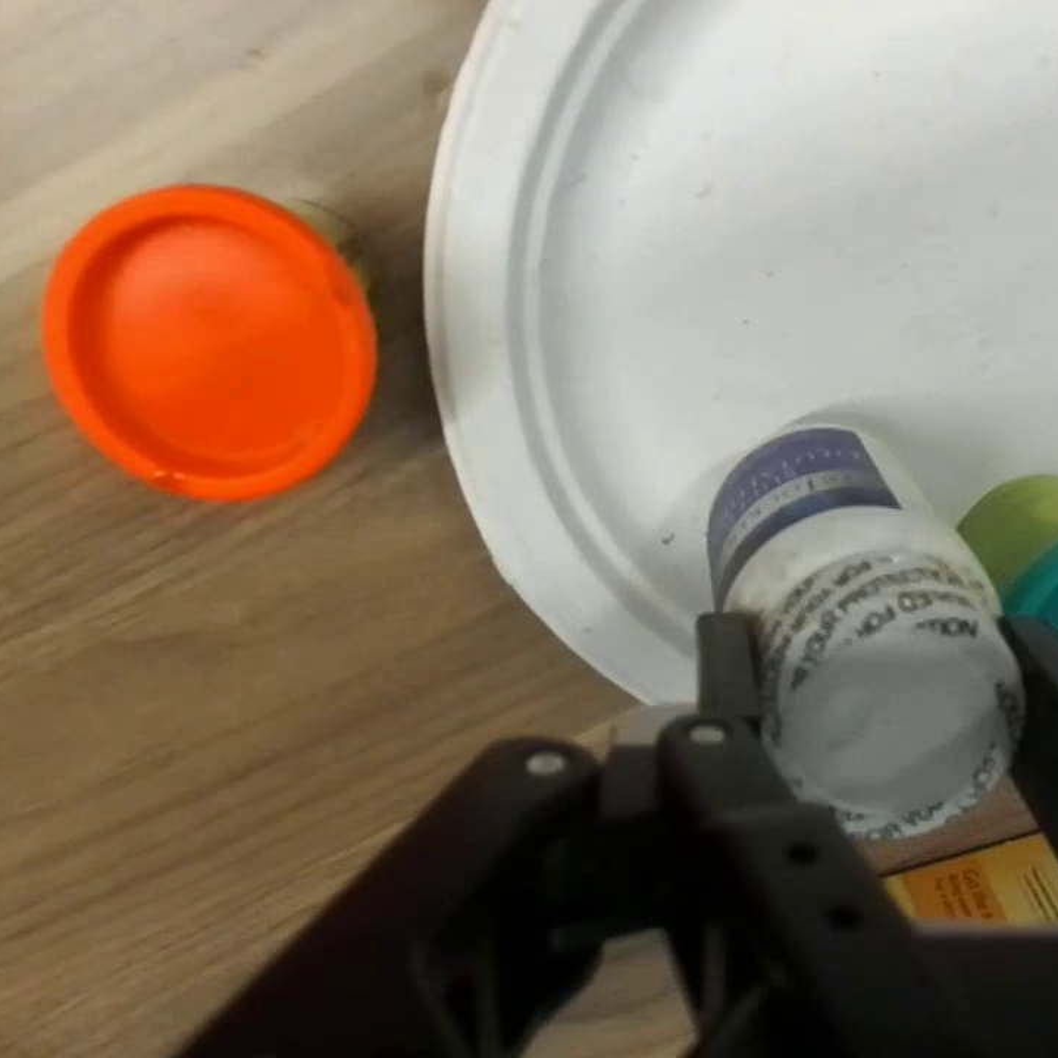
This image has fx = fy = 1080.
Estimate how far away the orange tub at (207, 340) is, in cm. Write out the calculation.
Real size ≈ 5.2 cm
Edges: (100, 450), (318, 232)
Size in pixels = √((318 − 100)² + (450 − 232)²) = 308 px
Depth = focal length × real size / size in pixels = 1080 × 5.2 / 308 = 18.2 cm
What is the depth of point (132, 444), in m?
0.178
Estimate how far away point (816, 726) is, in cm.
15.6
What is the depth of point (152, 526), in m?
0.241
